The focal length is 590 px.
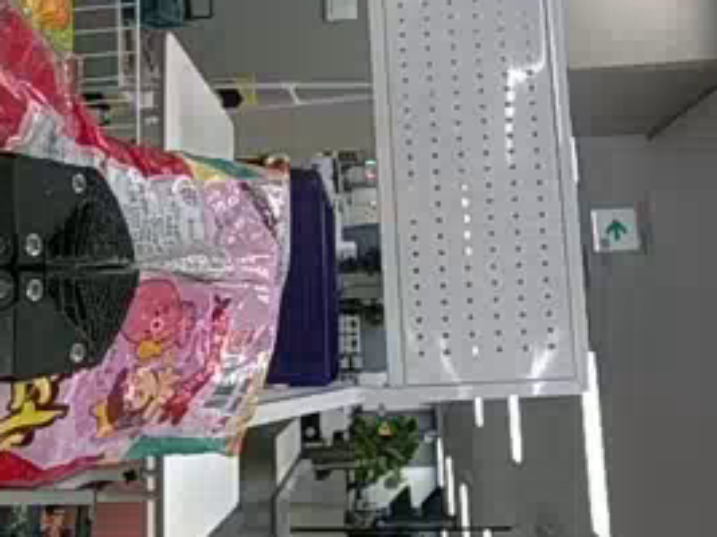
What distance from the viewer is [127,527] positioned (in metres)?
2.435

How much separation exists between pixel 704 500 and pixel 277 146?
8.364 feet

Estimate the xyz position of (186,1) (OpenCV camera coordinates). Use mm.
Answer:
(-625, -971, 2071)

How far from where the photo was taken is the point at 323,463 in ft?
24.998

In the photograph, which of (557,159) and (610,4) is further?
(610,4)

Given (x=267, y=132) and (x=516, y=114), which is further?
(x=267, y=132)

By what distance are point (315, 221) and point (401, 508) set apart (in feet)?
21.666

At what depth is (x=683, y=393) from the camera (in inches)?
111.61

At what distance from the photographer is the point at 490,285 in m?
0.568

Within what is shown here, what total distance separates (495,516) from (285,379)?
5.920 metres

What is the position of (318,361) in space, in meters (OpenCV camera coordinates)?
(-0.096, 0.216, 1.365)

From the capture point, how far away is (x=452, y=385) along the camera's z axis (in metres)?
0.561

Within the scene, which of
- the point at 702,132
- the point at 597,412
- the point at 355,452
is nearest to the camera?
the point at 702,132

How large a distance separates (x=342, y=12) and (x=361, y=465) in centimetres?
652.9

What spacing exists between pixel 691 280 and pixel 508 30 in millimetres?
2554

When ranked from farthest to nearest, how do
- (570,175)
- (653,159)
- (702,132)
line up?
(653,159) > (702,132) > (570,175)

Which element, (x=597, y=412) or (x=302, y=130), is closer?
(x=302, y=130)

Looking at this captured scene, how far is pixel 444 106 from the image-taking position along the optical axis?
583mm

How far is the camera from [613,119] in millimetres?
2838

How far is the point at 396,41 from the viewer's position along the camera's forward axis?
0.589 metres

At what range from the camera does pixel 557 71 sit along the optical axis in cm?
58.7

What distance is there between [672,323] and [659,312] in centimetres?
12.2

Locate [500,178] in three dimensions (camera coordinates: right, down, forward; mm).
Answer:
(138, -88, 576)
